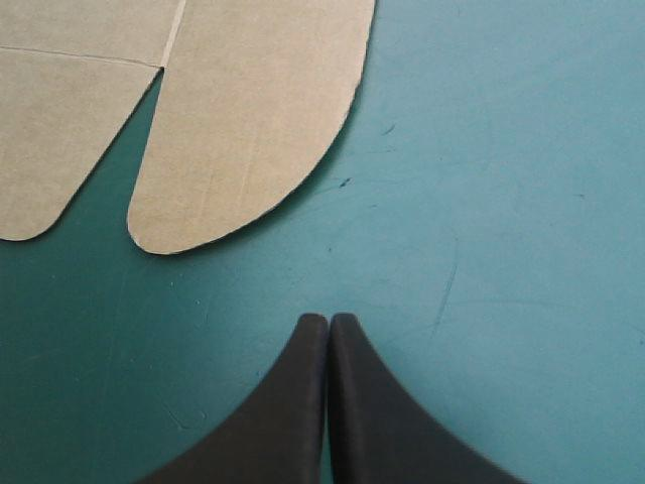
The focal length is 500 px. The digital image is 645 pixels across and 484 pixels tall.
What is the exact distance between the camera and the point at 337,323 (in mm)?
111

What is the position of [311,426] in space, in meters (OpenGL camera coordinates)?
(-0.001, -0.030, -0.074)

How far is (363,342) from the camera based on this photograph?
0.102 meters

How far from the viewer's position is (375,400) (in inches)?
3.19

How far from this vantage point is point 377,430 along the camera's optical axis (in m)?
0.073

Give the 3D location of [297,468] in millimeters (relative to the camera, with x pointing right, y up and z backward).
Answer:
(-3, -31, -61)

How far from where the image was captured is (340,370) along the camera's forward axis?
9.3 cm

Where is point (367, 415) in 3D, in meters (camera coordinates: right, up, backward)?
(0.007, -0.030, -0.076)

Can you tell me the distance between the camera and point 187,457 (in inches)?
2.52

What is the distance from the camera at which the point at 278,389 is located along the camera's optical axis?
0.275 ft

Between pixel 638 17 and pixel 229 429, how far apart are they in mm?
206

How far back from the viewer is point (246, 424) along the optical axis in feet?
0.241

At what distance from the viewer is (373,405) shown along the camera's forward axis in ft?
0.260
